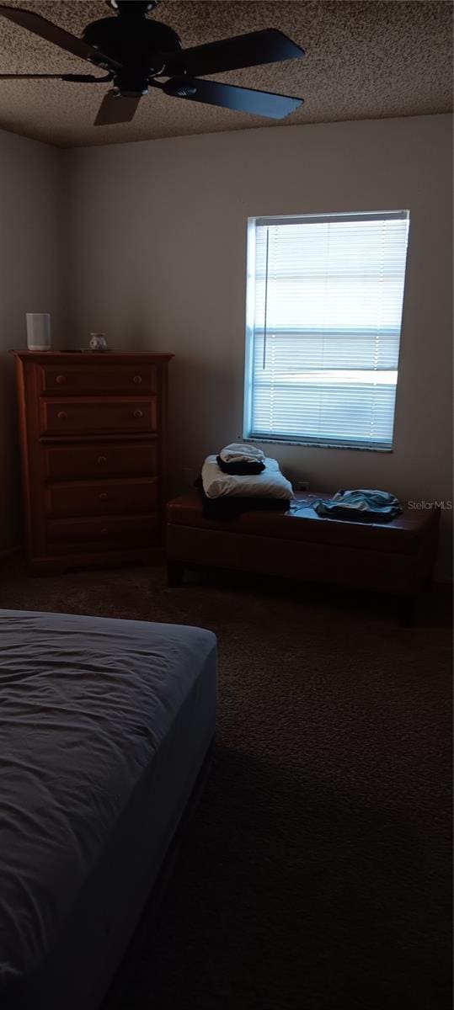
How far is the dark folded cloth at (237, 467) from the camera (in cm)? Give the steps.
Endpoints: (216, 462), (264, 469)
Physical size ≈ 26.0 cm
Size in pixels = sqrt((264 - 216)^2 + (469 - 462)^2) = 49 px
Focal length ≈ 680 px
Depth = focal length * physical size / size in pixels = 680 * 26.0 / 49 = 360.8 cm
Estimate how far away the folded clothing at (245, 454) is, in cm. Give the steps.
Endpoints: (219, 455), (264, 455)
Physical size ≈ 25.2 cm
Size in pixels = 264 - 219 = 45 px
Depth = focal length * physical size / size in pixels = 680 * 25.2 / 45 = 380.8 cm
